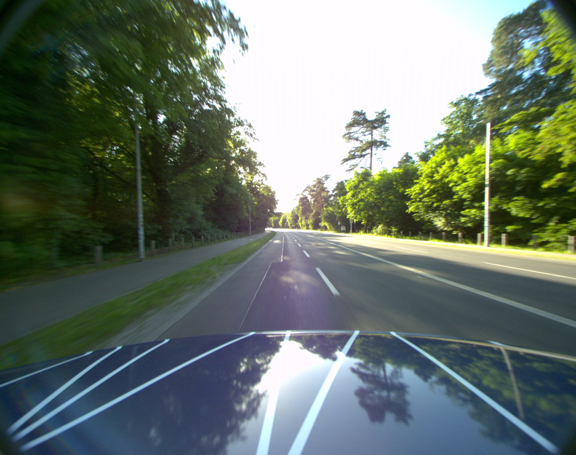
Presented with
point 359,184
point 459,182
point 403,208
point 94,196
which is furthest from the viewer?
point 359,184

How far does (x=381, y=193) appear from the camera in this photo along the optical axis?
3139cm

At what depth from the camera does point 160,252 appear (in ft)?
44.5

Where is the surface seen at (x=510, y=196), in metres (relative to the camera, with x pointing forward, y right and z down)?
(13.76, 15.04, -2.29)

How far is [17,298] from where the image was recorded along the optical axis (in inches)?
198

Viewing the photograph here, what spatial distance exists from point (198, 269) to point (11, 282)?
199 inches

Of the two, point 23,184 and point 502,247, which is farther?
point 502,247

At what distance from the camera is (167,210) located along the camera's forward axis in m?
13.7

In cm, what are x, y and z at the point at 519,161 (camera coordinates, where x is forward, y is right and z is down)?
(1465, 1667, -495)

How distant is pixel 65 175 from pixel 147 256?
5822mm

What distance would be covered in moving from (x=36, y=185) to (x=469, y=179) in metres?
24.8

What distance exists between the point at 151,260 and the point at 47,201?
5209 millimetres

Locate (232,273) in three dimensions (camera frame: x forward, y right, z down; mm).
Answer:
(7732, -2163, 1671)

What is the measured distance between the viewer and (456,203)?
18.0 meters

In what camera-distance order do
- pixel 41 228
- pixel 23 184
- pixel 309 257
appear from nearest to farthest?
pixel 23 184
pixel 41 228
pixel 309 257

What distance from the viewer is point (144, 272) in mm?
7832

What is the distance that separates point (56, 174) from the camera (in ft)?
20.6

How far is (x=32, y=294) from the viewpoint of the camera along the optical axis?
5.35 metres

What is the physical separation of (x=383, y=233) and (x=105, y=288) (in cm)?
3129

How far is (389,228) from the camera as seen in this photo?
3170 centimetres

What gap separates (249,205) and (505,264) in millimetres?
31006

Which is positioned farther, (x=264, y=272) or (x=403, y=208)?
(x=403, y=208)

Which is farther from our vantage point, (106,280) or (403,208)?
(403,208)
